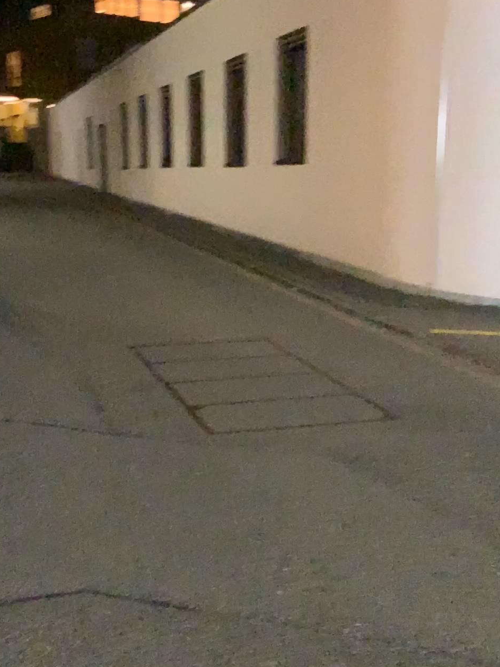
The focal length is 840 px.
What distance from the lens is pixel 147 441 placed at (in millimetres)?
4457

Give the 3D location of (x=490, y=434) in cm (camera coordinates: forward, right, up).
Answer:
(485, 137, -57)

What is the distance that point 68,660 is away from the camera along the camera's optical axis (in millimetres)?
2530

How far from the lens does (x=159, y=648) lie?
103 inches

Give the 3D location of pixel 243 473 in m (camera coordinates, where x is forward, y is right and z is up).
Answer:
(4.07, -0.03, -0.68)

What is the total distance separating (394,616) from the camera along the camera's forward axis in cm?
286

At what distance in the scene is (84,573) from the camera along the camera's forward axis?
305cm

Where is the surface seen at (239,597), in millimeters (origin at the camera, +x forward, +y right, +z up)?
(2939, -37, -919)

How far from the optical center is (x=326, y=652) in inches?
104

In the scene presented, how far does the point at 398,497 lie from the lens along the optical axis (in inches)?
152

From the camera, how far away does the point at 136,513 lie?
357 centimetres

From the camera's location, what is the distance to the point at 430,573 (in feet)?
10.4
